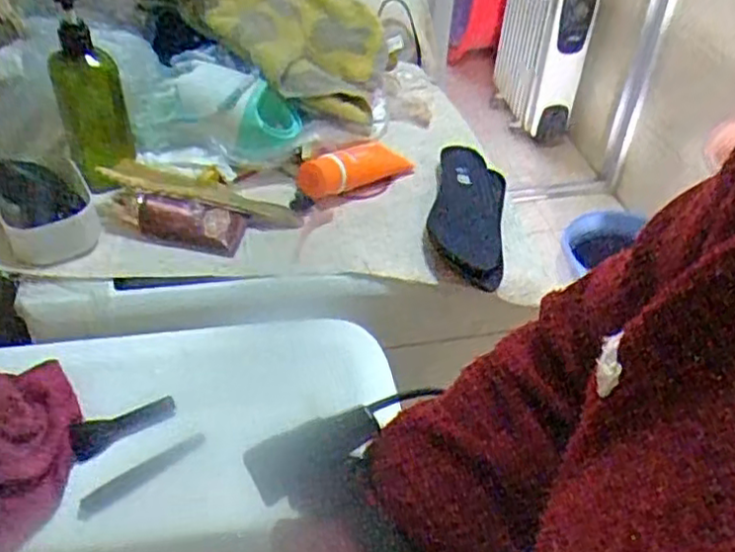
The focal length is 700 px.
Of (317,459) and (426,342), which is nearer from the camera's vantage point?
(317,459)

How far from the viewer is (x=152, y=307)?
0.59 meters

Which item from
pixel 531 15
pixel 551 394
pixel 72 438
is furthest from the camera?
pixel 531 15

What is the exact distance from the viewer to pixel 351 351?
1.931 feet

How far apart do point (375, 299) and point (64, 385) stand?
0.871 feet

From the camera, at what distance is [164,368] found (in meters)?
0.55

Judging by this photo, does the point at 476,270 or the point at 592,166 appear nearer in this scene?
the point at 476,270

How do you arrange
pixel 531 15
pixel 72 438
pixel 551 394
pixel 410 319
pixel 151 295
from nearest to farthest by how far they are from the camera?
1. pixel 551 394
2. pixel 72 438
3. pixel 151 295
4. pixel 410 319
5. pixel 531 15

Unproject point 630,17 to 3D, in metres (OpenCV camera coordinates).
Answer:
(0.857, -0.841, 2.269)

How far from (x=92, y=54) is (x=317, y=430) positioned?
421 mm

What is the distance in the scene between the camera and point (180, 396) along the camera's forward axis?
0.54 meters

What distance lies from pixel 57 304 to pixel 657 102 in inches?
78.97

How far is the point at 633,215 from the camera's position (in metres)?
2.16

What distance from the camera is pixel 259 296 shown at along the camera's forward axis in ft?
1.99

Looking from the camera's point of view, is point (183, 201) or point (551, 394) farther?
point (183, 201)

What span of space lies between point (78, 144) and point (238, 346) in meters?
0.30

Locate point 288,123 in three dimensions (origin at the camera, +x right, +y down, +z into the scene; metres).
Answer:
(-0.082, -0.159, 0.728)

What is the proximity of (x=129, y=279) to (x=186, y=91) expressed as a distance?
242 millimetres

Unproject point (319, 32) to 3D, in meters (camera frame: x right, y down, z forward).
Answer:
(-0.053, -0.269, 0.772)

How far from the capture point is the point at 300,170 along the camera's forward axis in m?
0.69

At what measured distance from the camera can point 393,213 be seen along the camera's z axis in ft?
2.33

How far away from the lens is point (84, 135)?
700 millimetres

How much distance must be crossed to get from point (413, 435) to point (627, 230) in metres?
1.93
